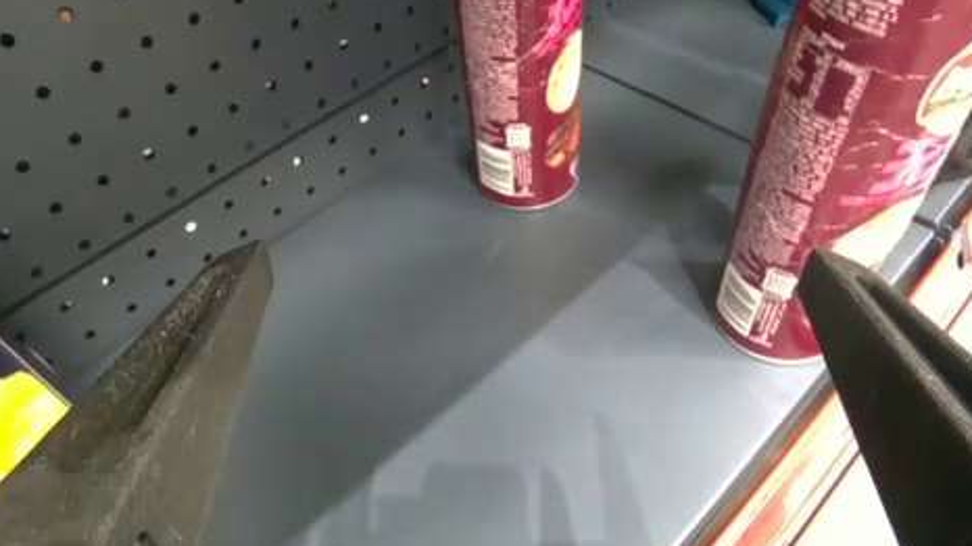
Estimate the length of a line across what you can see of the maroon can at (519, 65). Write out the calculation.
True size ≈ 5.9 cm
Opposite edges: (466, 65), (580, 65)
Size in the image = 580 - 466 = 114 px
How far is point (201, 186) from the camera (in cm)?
36.3
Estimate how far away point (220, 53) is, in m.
0.331
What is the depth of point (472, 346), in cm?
36.0
